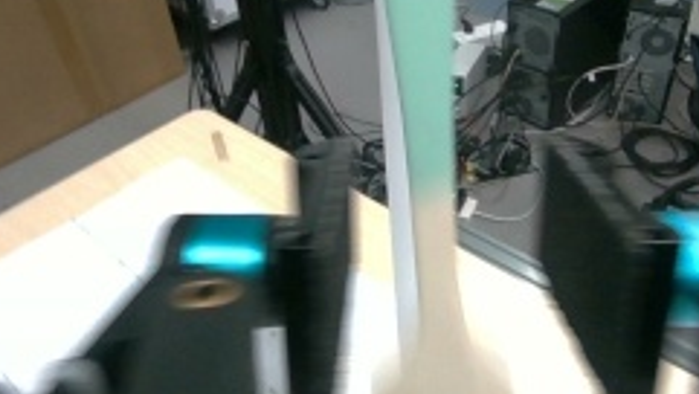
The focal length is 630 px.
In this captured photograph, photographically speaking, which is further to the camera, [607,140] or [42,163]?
[42,163]

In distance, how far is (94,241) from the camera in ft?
2.086

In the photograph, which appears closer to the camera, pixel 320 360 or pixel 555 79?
pixel 320 360

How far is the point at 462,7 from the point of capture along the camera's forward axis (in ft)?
7.927

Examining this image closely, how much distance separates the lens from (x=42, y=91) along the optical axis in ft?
6.266

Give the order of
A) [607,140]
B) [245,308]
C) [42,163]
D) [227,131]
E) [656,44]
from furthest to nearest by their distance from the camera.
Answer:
[42,163], [607,140], [656,44], [227,131], [245,308]

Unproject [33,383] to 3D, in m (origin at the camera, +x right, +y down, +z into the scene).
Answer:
(-0.248, 0.147, 0.516)

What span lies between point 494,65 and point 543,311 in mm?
1542

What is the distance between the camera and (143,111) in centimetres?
209.1

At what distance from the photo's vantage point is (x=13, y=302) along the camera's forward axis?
585mm

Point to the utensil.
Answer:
[416,108]

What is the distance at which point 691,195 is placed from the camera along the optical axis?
58.06 inches

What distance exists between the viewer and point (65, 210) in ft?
2.285

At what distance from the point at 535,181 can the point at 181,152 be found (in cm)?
113.0

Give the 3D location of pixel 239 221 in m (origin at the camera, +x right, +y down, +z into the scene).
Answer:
(-0.014, 0.003, 0.083)

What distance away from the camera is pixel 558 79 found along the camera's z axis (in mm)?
1642

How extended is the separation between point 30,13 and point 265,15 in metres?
0.766

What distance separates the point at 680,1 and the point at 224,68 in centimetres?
151.9
